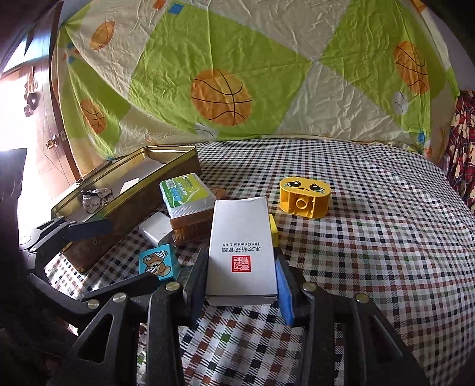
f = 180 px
Input: If the robot picked up the white box at x=241, y=264, which way would it have to carry it in the image to reach the yellow sad-face block at x=305, y=197, down or up?
Output: up
Input: I need to know whether the white box at x=241, y=264 is too wide for fingers that open to 0.07m. Is it? Return a boolean.
Output: false
Input: Which way, closer to the camera or farther from it, must the yellow sad-face block at x=305, y=197 be carried to arrive at the white box at x=241, y=264?
Output: closer
